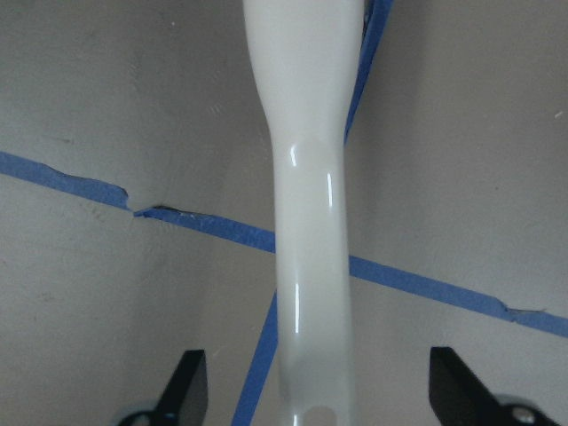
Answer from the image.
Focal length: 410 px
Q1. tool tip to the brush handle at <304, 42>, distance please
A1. approx. 117 mm

